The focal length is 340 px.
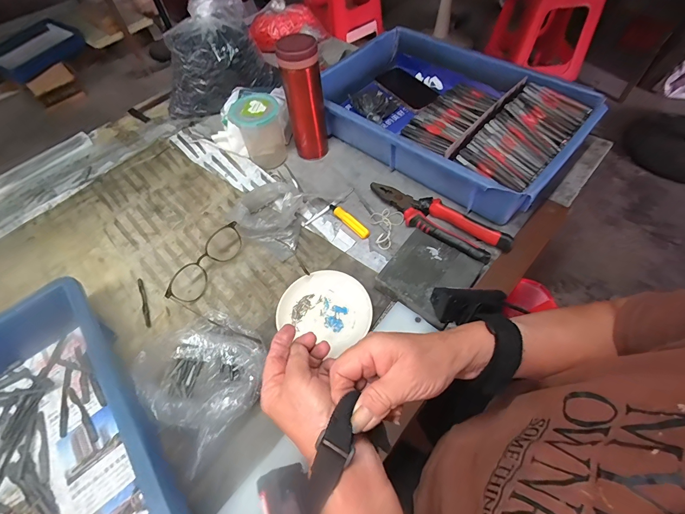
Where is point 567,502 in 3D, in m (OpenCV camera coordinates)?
(0.134, 0.147, 0.204)

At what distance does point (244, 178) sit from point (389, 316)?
0.358m

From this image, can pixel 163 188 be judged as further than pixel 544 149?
Yes

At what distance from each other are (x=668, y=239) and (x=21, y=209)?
1.835 meters

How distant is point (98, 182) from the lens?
2.016ft

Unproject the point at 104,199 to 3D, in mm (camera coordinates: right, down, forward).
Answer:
(-413, -100, 592)

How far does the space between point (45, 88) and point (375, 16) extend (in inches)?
79.70

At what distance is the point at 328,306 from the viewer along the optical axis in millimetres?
452

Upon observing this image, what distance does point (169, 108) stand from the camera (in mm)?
715

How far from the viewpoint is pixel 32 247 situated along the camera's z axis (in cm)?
54.2

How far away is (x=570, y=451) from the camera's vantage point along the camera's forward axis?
226 millimetres

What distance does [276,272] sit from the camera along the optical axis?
493 millimetres

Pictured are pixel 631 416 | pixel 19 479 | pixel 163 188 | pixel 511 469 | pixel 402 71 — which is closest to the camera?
pixel 631 416

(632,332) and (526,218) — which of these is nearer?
(632,332)

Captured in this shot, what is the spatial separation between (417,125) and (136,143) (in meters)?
0.549

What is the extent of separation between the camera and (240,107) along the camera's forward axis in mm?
542

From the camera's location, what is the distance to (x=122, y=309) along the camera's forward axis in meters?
0.472

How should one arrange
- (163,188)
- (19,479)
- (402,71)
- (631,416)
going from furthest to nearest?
(402,71), (163,188), (19,479), (631,416)

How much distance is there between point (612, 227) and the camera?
1.261 m

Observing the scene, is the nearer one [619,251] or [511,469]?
[511,469]

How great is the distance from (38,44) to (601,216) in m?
2.871

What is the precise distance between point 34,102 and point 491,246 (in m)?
2.542

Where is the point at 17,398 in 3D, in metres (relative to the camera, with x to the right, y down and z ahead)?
(-0.388, 0.169, 0.407)
